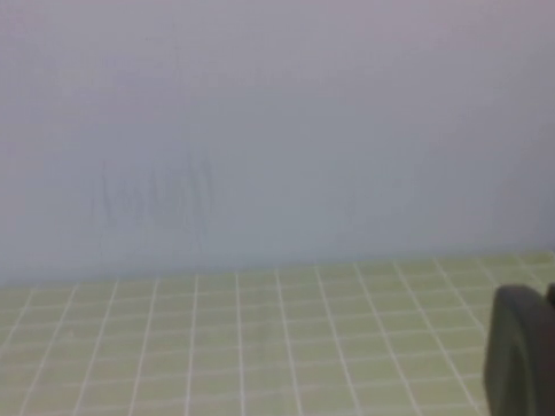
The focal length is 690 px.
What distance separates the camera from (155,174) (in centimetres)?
79.3

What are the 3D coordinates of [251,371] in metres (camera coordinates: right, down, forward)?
(-0.025, 0.158, 0.669)

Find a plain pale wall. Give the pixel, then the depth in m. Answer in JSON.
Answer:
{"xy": [258, 94], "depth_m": 0.757}

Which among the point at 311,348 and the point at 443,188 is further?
the point at 443,188

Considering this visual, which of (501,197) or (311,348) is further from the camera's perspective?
(501,197)

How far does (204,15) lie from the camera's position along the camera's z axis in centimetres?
71.4

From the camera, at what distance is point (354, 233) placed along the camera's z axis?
84.6 centimetres

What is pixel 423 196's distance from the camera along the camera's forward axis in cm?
82.9

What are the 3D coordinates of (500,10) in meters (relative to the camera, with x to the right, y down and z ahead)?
(0.234, -0.207, 0.736)

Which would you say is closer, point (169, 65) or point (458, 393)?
point (458, 393)

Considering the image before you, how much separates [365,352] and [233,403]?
146mm

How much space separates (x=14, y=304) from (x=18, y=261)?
1.98 inches

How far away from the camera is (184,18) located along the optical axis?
2.344 ft

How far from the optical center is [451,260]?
0.866 metres

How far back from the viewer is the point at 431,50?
0.749m

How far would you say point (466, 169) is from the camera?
0.817 m

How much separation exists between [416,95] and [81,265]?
0.441m

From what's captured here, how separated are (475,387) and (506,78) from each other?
13.57 inches
